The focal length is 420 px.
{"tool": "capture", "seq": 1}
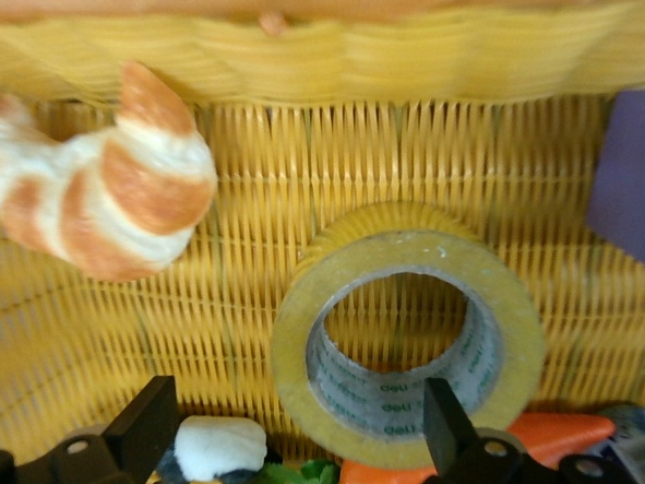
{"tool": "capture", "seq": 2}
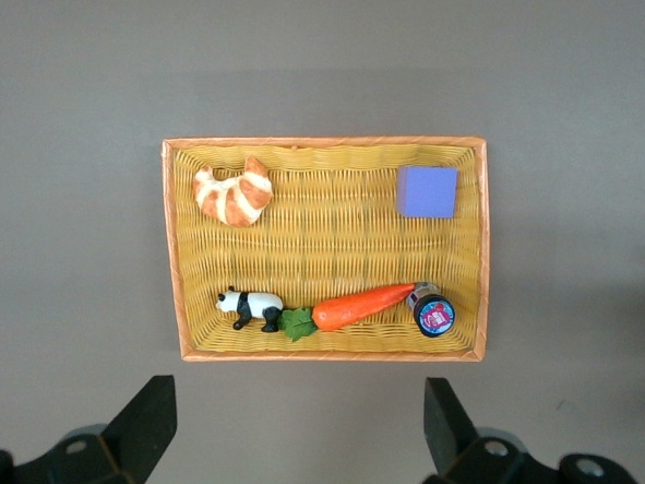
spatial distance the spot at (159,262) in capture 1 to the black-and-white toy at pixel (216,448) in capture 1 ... 11.0 centimeters
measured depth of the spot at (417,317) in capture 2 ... 51.4 centimeters
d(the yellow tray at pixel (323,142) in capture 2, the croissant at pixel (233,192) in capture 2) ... 12.8 centimeters
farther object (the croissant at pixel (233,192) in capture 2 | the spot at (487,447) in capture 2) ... the croissant at pixel (233,192) in capture 2
